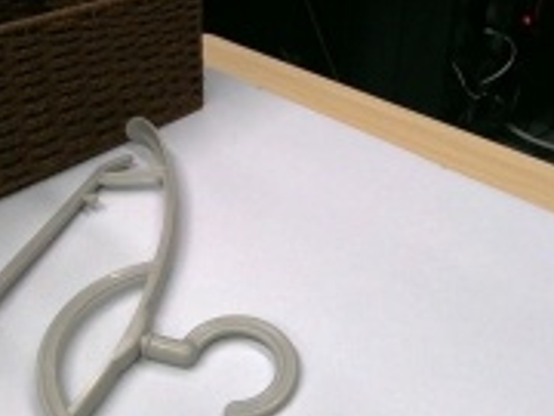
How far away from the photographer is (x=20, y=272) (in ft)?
1.365

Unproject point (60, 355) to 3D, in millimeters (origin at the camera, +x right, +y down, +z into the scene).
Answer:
(-117, 79, 365)

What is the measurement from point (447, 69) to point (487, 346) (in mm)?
1432

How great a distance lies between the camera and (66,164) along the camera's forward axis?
506mm

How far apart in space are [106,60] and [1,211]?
0.443 ft

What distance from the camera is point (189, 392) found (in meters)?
0.350

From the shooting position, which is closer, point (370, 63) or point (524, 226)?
point (524, 226)

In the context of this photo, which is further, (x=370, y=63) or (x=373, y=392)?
(x=370, y=63)

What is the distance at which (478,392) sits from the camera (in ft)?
1.170

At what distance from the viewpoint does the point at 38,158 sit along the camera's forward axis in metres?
0.484

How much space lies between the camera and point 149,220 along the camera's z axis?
469mm

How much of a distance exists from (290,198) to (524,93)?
163.1 cm

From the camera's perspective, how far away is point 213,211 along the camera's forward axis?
18.86 inches

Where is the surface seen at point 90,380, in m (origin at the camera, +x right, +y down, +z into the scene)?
(-0.094, 0.086, 0.343)

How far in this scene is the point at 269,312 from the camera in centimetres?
40.1

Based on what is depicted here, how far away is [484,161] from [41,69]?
367mm

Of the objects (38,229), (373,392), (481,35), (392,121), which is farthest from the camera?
(481,35)

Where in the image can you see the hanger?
(106, 315)
